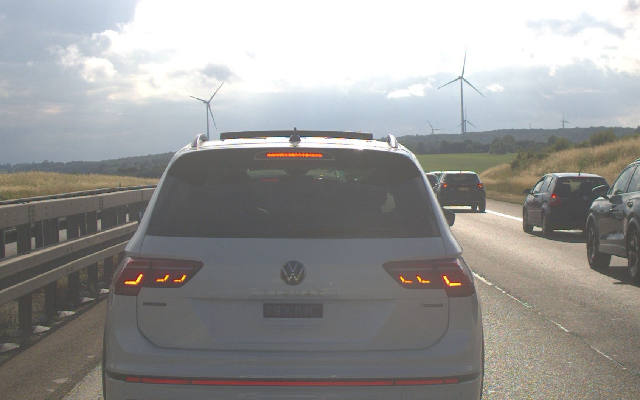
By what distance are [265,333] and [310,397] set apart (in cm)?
36

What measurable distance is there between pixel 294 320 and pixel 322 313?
0.27 metres

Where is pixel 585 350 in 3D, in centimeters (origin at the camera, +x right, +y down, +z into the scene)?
(219, 123, 1070)

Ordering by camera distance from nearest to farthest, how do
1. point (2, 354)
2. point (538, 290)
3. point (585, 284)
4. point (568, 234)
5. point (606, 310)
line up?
point (2, 354) < point (606, 310) < point (538, 290) < point (585, 284) < point (568, 234)

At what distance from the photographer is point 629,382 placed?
9212mm

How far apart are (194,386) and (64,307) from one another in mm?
8542

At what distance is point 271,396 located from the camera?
548 cm

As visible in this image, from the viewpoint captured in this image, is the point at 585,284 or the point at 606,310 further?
the point at 585,284

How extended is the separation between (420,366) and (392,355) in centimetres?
13

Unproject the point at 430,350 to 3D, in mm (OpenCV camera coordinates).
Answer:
(477, 647, 5613)

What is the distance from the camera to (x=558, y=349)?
10751 millimetres

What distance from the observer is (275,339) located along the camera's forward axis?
18.5ft

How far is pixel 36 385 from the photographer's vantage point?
898 centimetres

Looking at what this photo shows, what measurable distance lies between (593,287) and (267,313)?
1144cm

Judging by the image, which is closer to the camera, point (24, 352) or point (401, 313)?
point (401, 313)

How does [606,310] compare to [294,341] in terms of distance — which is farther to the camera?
[606,310]

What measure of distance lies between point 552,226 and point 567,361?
19595 millimetres

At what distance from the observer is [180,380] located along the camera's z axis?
555 cm

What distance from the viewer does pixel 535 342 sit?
442 inches

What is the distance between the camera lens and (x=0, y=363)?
35.0 feet

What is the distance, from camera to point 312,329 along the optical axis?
5628mm

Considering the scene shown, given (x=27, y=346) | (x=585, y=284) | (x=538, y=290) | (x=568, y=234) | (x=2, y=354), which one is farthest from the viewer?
(x=568, y=234)

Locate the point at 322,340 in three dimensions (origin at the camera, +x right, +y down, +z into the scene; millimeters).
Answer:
(12, 602, 5612)
